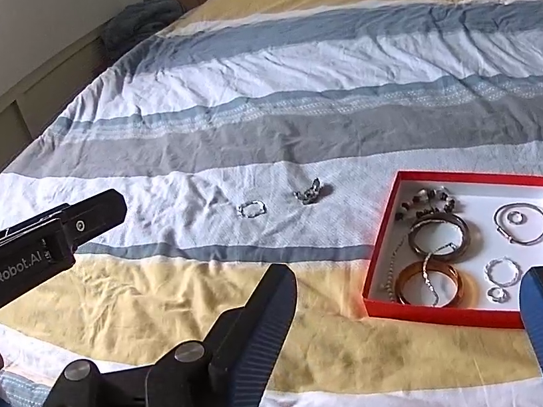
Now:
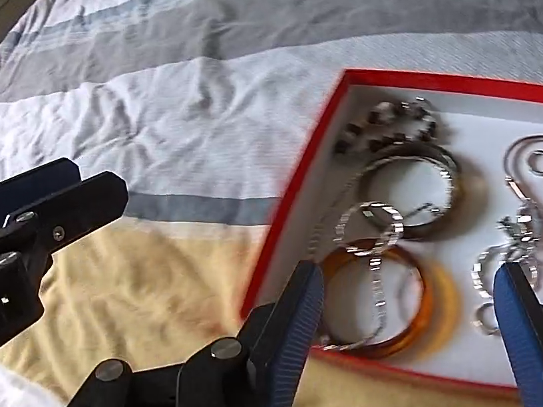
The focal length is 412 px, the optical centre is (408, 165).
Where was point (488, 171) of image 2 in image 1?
[484, 225]
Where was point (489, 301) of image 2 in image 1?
[495, 287]
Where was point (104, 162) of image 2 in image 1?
[221, 229]
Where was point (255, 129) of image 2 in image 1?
[339, 208]
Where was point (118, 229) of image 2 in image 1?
[248, 269]
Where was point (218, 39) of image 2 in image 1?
[292, 149]
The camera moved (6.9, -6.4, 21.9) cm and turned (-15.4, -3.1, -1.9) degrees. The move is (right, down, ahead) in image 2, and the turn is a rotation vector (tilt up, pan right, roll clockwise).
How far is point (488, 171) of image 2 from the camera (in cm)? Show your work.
Same point in image 1: (484, 225)
Lens distortion: small
Without the rotation = (484, 225) rotated by (15.4, 3.1, 1.9) degrees = (507, 117)
Shift in y = 117 − 171 = -54 px
Pixels from centre = 117 − 165 = -48 px
Depth = (focal length × move down − pixels from centre × move ahead) / shift = (412 × (-6.4) − (-48) × 21.9) / (-54) = (-2636.8 − (-1051.2)) / (-54) = -1585.6 / (-54) = 29.4 cm
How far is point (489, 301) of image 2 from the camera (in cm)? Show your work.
Same point in image 1: (495, 287)
Lens distortion: too large to triangulate
Estimated depth ≈ 23.5 cm
